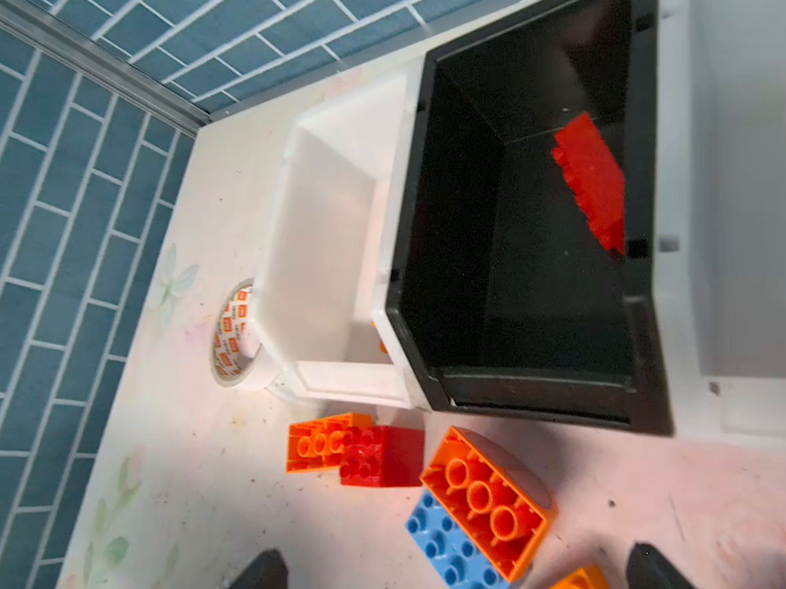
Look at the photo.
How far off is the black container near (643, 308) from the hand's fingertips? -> around 10 cm
